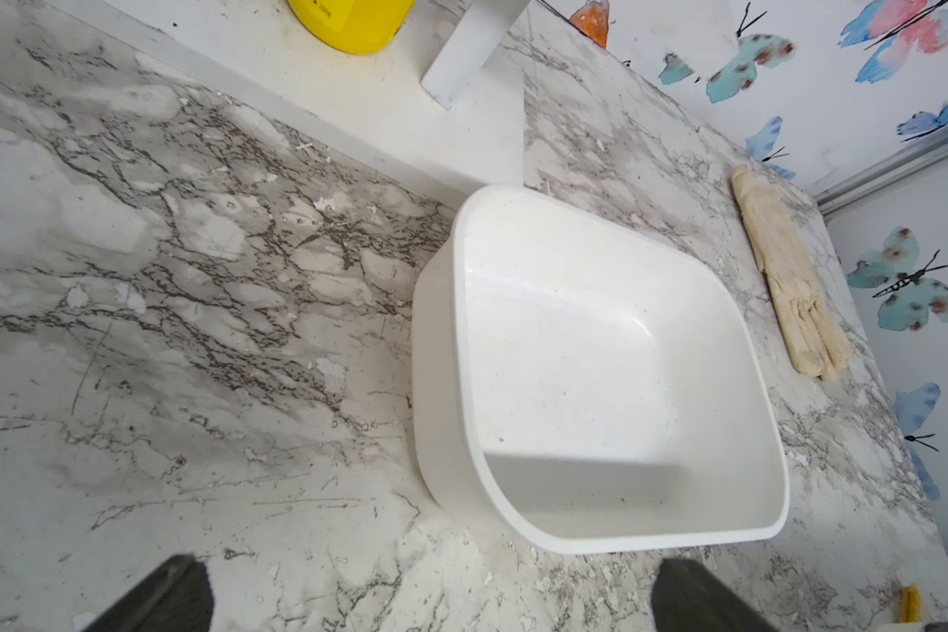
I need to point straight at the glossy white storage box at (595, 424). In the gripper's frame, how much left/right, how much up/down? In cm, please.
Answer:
Right: 10.8 cm; down: 11.3 cm.
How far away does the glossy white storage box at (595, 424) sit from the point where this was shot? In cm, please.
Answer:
30.8 cm.
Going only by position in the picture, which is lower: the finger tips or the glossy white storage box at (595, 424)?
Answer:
The finger tips.
